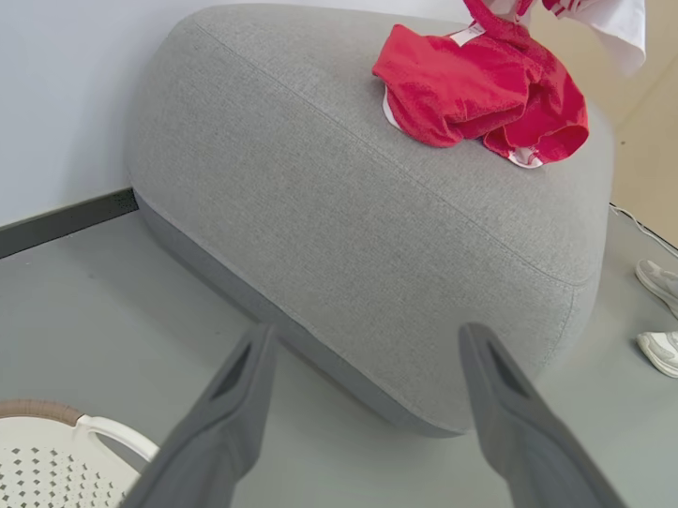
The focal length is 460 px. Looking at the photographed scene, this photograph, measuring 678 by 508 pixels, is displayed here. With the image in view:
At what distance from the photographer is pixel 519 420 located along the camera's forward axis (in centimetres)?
7.3

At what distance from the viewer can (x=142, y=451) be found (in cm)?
29.0

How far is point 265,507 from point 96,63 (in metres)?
0.487

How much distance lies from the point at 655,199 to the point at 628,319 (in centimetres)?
65.4

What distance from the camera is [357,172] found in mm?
424

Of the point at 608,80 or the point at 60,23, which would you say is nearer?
the point at 60,23

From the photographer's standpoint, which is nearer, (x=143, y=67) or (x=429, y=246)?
(x=429, y=246)

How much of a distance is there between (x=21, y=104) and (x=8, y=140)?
0.041 meters

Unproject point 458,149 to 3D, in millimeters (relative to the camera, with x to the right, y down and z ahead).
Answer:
(113, -100, 435)

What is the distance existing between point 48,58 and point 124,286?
0.261 metres

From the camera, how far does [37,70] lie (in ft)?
1.473

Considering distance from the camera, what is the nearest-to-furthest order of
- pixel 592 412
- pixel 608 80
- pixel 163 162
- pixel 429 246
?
1. pixel 429 246
2. pixel 163 162
3. pixel 592 412
4. pixel 608 80

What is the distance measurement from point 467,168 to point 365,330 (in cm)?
18.9

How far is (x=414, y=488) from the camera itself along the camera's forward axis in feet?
1.753

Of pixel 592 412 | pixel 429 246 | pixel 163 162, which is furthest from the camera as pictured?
pixel 592 412

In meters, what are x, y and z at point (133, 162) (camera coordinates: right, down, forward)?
(-0.236, -0.105, 0.548)

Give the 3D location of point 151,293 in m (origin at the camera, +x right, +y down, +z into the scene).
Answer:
(-0.234, 0.050, 0.590)

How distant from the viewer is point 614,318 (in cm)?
103.1

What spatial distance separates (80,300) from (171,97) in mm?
255

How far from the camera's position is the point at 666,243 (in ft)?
4.936

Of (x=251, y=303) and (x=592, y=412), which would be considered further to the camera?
(x=592, y=412)

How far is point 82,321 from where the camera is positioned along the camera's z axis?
0.526m

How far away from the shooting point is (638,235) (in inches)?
58.46
